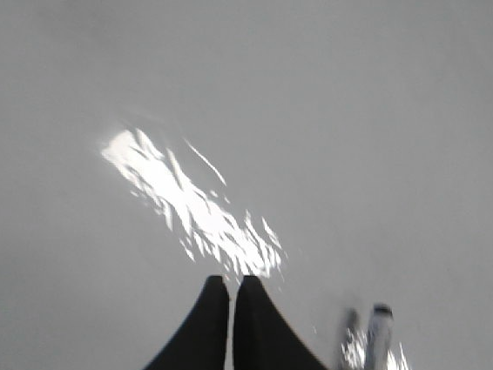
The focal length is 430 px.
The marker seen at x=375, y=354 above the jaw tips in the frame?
no
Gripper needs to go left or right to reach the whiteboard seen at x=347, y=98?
right
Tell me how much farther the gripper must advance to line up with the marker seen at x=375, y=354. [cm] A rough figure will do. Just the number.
16
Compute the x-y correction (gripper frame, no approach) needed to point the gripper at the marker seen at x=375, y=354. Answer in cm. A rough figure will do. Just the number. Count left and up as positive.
-11, -16
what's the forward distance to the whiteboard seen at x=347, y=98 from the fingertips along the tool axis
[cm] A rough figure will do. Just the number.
24
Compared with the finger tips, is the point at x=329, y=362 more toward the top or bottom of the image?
bottom
